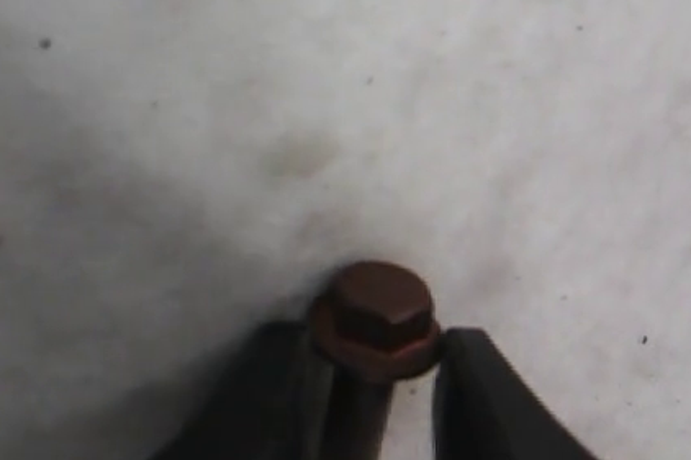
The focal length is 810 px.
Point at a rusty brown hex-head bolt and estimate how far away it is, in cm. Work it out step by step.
Pixel: (374, 326)
Edge pixels: (359, 262), (389, 381)
Size in pixels = sqrt((389 - 359)**2 + (381 - 262)**2) = 123 px
Actual size ~ 1.7 cm
Distance = focal length * actual size / size in pixels = 810 * 1.7 / 123 = 11.2 cm
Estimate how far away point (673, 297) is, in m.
0.186
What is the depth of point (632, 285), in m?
0.171
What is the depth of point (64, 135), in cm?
8.4
